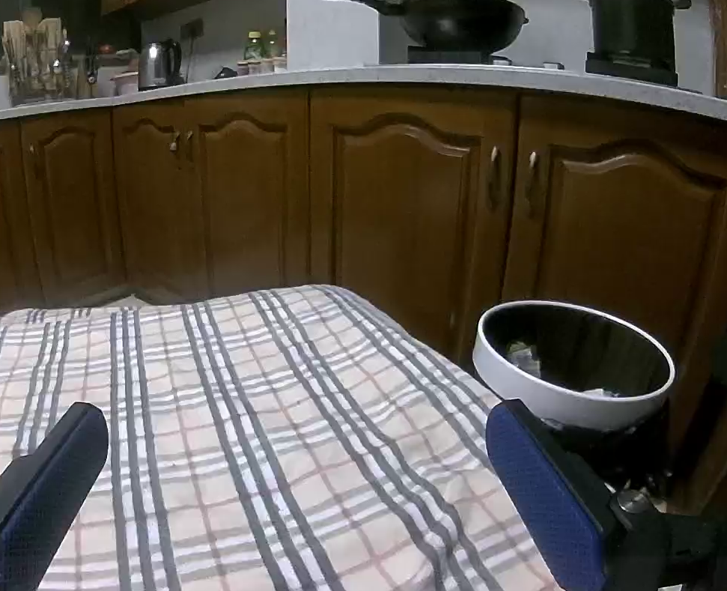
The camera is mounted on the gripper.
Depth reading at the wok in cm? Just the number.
90.4
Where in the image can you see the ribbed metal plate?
not in frame
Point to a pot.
(631, 26)
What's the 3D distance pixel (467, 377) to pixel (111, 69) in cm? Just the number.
203.3
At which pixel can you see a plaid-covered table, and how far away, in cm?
(216, 434), 30.8 centimeters
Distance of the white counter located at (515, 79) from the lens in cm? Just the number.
69.6
